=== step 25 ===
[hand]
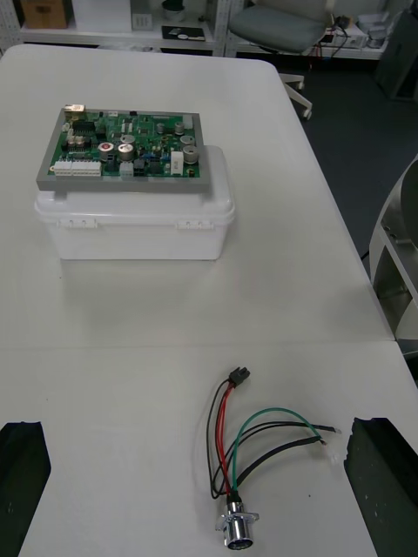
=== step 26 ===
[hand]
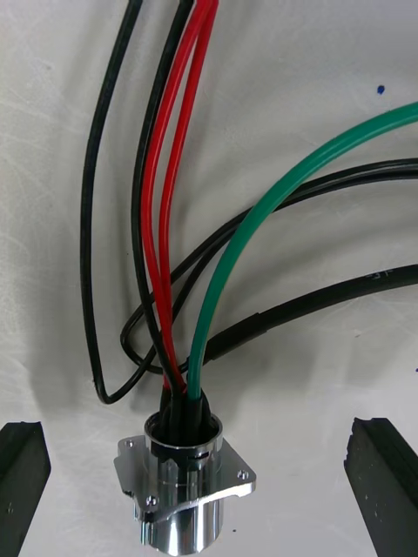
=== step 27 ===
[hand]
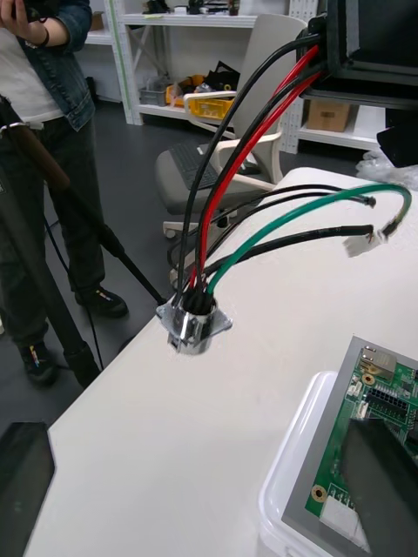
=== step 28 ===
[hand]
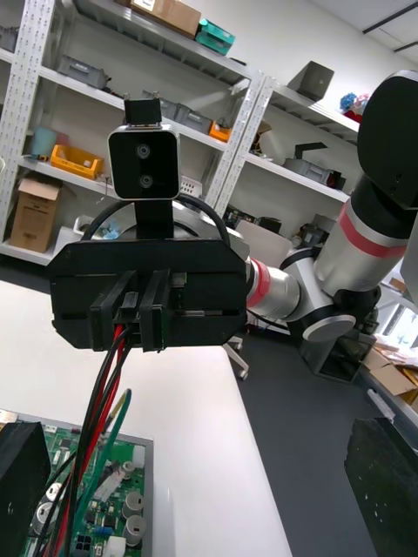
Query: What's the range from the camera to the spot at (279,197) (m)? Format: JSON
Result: {"estimate_m": 3.24}
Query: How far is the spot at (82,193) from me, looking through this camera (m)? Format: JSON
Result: {"estimate_m": 2.75}
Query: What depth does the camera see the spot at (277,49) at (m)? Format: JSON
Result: {"estimate_m": 2.55}
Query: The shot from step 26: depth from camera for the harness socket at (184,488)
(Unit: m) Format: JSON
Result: {"estimate_m": 0.08}
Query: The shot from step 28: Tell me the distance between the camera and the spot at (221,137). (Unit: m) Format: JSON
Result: {"estimate_m": 2.48}
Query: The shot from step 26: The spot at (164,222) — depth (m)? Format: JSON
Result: {"estimate_m": 0.08}
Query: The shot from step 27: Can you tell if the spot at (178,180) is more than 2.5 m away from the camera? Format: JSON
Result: {"estimate": false}
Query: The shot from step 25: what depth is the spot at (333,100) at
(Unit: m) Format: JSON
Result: {"estimate_m": 2.41}
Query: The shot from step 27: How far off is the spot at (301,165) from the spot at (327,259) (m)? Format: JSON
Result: {"estimate_m": 2.04}
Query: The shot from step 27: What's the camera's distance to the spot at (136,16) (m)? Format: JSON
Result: {"estimate_m": 2.90}
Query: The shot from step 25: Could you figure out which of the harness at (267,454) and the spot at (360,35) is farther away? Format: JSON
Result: {"estimate": "spot at (360,35)"}
